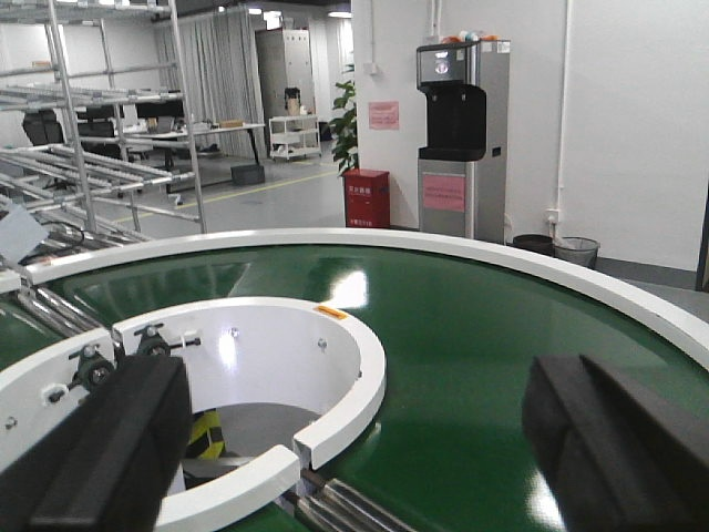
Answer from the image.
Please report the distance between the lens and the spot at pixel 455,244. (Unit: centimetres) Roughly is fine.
Measured from the camera, the spot at pixel 455,244 is 143 centimetres away.
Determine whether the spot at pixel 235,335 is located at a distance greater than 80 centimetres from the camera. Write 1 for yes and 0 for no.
1
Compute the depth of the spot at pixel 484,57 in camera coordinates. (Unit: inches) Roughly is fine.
The spot at pixel 484,57 lies at roughly 116 inches from the camera.
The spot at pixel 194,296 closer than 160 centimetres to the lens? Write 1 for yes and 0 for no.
1
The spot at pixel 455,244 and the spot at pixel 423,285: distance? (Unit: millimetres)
The actual distance between the spot at pixel 455,244 and the spot at pixel 423,285 is close to 233 millimetres.
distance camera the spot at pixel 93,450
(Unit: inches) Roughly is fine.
The spot at pixel 93,450 has a depth from the camera of 4 inches.
